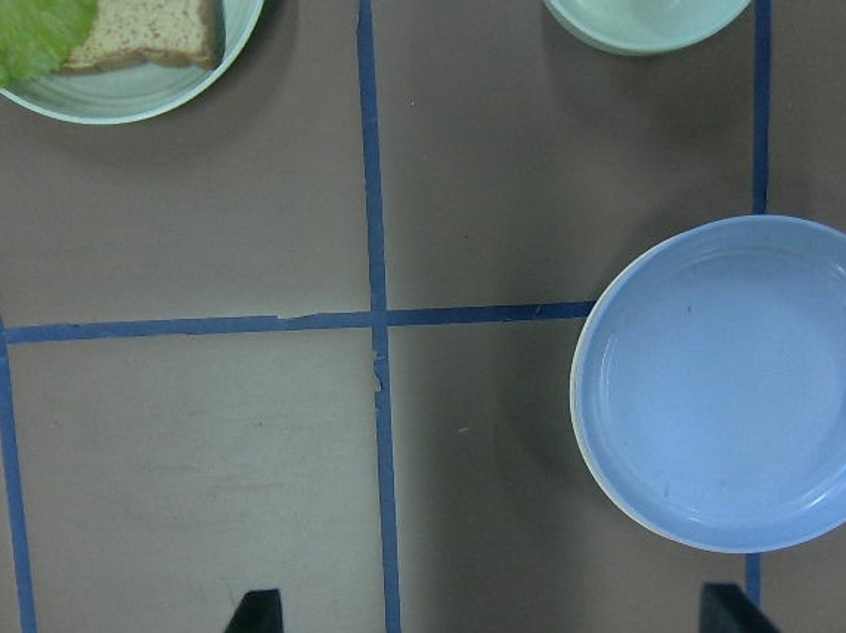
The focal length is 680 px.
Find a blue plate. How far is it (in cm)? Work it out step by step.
Pixel: (740, 384)
Edges: (736, 217), (736, 552)
Span in the image = 552 - 217 = 335 px
Physical span ≈ 20.7 cm
Distance = focal length × physical span / span in the image = 680 × 20.7 / 335 = 42.0 cm
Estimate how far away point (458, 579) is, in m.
0.457
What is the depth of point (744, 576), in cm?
46.0
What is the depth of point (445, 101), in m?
0.423
